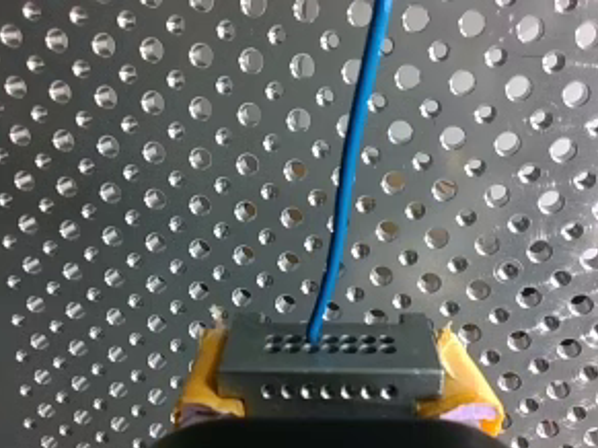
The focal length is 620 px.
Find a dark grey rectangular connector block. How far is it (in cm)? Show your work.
Position in the image: (358, 375)
Endpoints: (220, 365), (440, 365)
Apparent span = 440 - 220 = 220 px
Physical span ≈ 4.1 cm
Depth = focal length · physical span / apparent span = 620 · 4.1 / 220 = 11.6 cm
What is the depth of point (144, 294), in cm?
28.3
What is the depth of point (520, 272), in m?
0.25
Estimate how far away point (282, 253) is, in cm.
26.4
